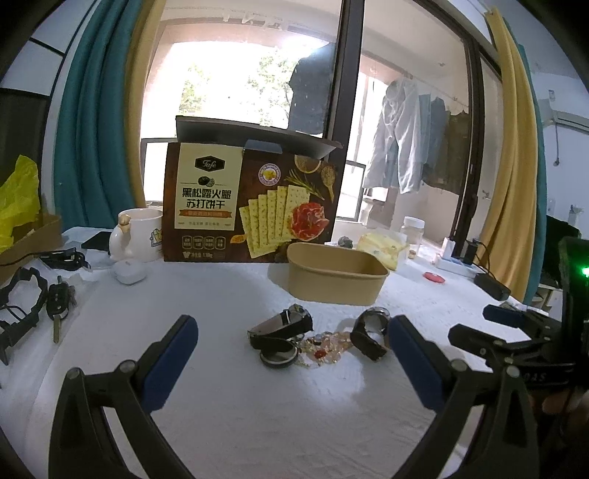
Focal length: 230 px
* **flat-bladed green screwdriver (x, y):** no flat-bladed green screwdriver in this image
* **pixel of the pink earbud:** not found
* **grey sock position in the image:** grey sock not found
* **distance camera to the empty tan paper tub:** 30.7 cm
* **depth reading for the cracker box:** 38.8 cm
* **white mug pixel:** x=137, y=234
